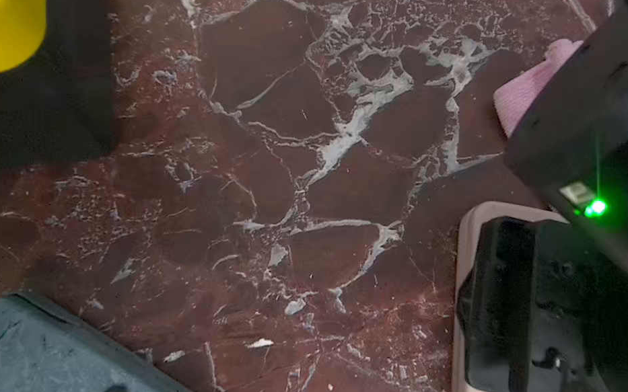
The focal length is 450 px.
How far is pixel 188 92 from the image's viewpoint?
0.326m

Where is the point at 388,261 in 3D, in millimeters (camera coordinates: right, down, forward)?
(50, 39, 301)

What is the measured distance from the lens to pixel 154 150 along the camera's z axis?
31.4 centimetres

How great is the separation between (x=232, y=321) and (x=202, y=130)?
12.1 cm

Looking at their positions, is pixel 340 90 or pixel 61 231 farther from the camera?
pixel 340 90

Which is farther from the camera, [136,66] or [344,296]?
[136,66]

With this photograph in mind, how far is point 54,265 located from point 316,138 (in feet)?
0.588

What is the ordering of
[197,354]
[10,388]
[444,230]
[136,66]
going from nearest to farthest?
[10,388], [197,354], [444,230], [136,66]

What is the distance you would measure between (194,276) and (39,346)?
8.3 cm

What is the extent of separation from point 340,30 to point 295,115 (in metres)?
0.078

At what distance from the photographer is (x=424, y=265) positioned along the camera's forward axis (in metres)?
0.302

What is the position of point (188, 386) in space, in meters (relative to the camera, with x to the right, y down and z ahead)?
(-0.071, 0.101, 0.280)

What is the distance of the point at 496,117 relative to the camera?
331mm

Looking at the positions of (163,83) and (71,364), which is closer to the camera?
(71,364)

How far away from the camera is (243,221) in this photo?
304mm

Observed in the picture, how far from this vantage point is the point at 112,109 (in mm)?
306

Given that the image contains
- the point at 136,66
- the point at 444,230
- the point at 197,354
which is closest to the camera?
the point at 197,354

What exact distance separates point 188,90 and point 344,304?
17.6 centimetres

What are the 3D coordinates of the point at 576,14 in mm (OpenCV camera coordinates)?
(225, -146, 358)

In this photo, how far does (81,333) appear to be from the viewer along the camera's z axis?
257 millimetres

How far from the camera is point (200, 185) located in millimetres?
309

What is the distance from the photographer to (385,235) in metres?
0.305
